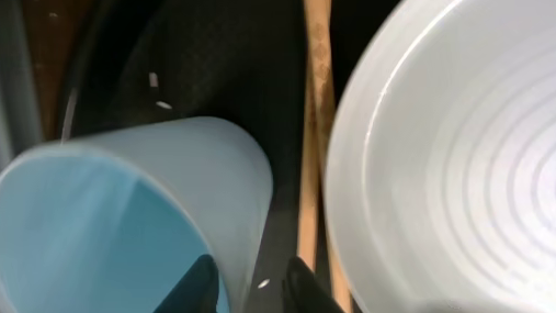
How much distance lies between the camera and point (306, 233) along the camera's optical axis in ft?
0.525

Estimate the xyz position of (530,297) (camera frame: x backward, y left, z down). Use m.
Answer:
(-0.146, -0.096, 0.054)

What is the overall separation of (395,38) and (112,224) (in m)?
0.116

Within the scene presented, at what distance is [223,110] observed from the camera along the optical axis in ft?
0.516

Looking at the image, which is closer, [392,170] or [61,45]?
[392,170]

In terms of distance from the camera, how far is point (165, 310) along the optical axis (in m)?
0.064

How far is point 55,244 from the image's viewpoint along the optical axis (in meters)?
0.108

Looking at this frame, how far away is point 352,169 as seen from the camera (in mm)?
139

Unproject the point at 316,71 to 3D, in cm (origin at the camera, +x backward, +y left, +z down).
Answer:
(-13.3, -1.4, -3.2)

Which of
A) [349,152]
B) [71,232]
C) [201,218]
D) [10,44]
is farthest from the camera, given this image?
[10,44]

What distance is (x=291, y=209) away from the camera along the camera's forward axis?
16.3 centimetres

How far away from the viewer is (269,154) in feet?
0.519

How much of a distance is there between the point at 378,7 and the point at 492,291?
0.119 metres

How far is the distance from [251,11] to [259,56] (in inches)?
0.72

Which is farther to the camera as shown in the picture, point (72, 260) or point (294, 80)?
point (294, 80)

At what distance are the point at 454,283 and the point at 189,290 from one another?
0.123m

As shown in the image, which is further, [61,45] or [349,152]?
[61,45]

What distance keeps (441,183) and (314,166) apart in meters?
0.049

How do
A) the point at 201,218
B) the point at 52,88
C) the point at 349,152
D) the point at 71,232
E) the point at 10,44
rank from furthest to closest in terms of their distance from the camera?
1. the point at 52,88
2. the point at 10,44
3. the point at 349,152
4. the point at 71,232
5. the point at 201,218

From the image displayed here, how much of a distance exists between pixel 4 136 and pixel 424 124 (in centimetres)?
18.5

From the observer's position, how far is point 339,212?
0.457ft

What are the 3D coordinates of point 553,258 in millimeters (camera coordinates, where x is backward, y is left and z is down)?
(-140, -100, 37)

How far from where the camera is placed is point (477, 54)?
126 millimetres
